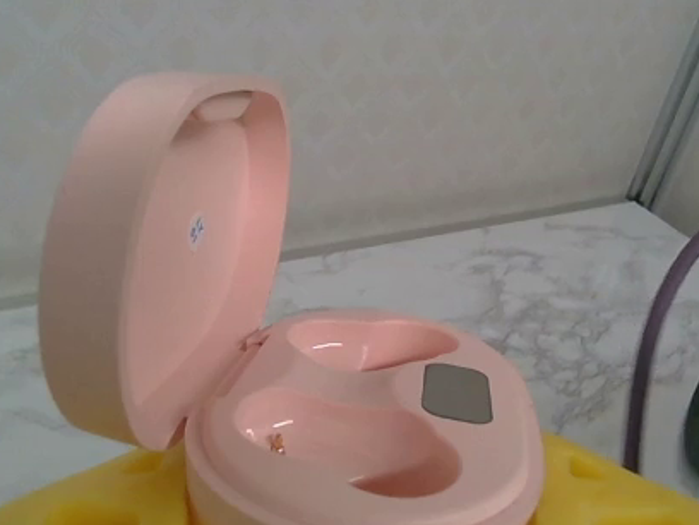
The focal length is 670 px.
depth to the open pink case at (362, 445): 7.8 centimetres
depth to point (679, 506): 7.0 centimetres
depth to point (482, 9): 63.3 centimetres
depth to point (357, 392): 8.4 centimetres
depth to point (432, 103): 67.3 centimetres
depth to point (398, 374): 8.9 centimetres
